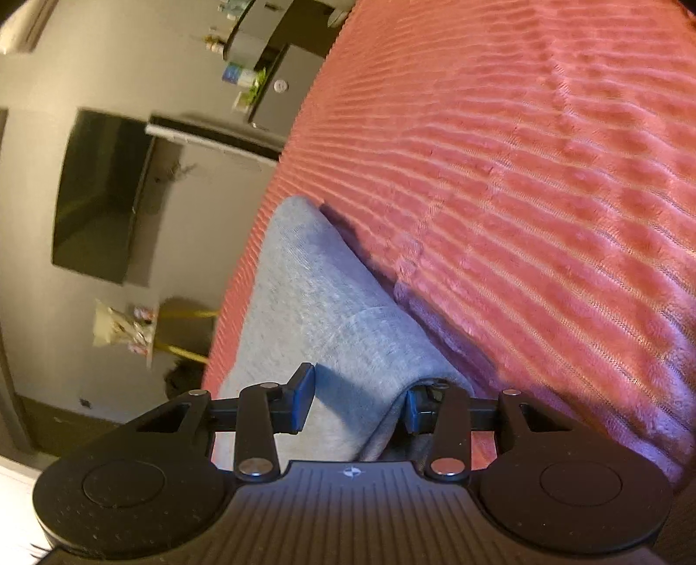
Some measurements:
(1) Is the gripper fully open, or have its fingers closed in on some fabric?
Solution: Its fingers have closed in on a fold of grey fabric.
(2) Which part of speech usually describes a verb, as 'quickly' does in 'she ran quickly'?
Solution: An adverb usually describes a verb.
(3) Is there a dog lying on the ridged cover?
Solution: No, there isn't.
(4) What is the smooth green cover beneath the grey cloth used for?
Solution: The cover beneath the grey cloth isn't smooth and green; it's reddish-pink with ridges.
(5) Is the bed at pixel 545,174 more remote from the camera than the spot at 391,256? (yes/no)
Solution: no
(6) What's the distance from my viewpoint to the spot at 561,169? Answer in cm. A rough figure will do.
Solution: 12
